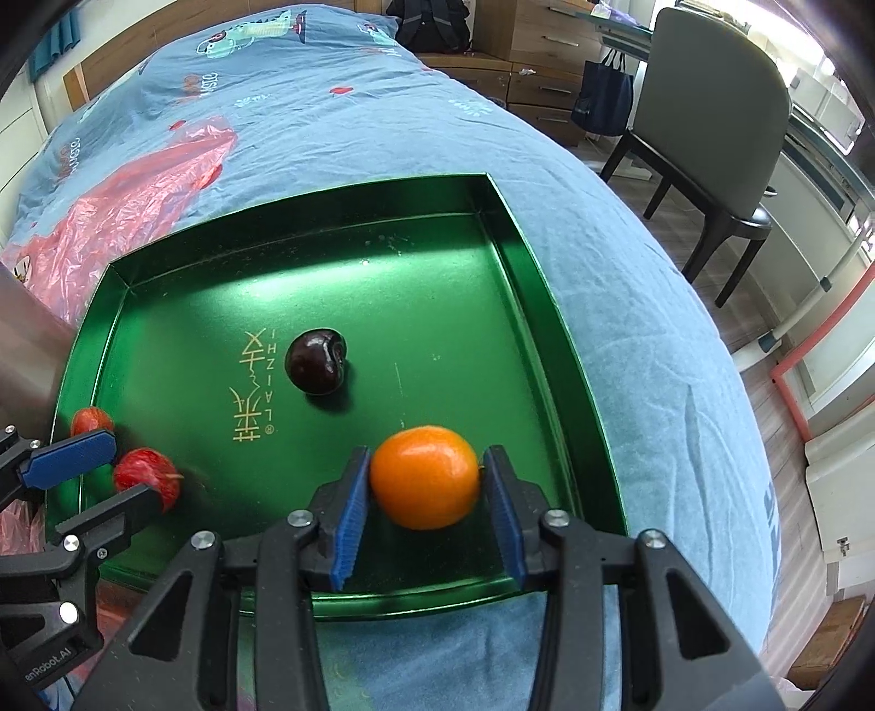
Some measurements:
1. Relative to the camera, where is the dark plum? Axes are x right, y down, z forward; units are m.
[-0.047, -0.002, 0.135]
